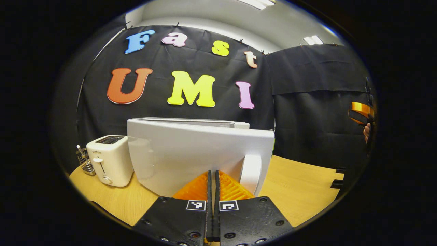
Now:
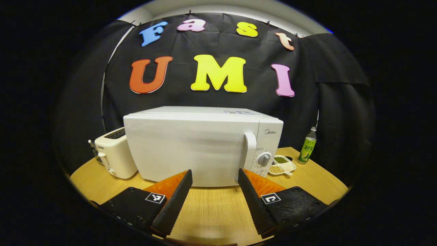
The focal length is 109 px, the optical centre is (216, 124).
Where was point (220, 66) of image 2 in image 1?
[194, 83]
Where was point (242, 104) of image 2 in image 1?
[211, 116]
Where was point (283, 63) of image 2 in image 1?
[246, 80]
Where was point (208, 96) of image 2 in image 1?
[182, 110]
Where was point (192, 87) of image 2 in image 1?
[169, 101]
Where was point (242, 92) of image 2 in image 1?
[211, 106]
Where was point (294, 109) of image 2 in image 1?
[254, 119]
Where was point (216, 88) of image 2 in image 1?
[190, 103]
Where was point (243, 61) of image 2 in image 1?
[213, 79]
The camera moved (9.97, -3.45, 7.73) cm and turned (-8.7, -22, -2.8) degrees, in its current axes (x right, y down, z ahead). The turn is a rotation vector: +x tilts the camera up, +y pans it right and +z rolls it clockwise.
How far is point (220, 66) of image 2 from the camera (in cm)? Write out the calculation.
Match in image 1: (194, 83)
Lens distortion: too large to triangulate
Depth: about 59.1 cm
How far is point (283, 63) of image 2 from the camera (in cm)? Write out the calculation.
Match in image 1: (246, 80)
Lens distortion: too large to triangulate
Depth: about 55.9 cm
